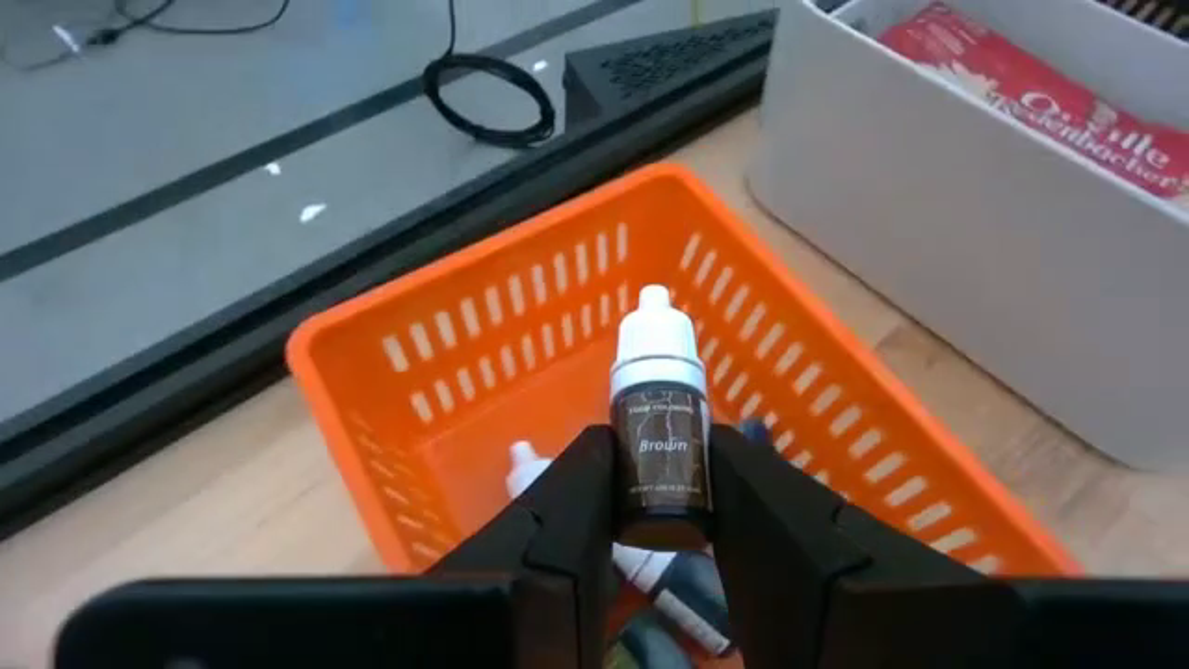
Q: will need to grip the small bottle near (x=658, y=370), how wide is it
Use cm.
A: approximately 1.7 cm
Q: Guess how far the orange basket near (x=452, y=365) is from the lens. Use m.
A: approximately 0.164 m
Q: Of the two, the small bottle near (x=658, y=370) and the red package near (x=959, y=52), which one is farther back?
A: the red package
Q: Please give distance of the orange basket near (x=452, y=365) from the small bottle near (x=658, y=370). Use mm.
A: approximately 80 mm
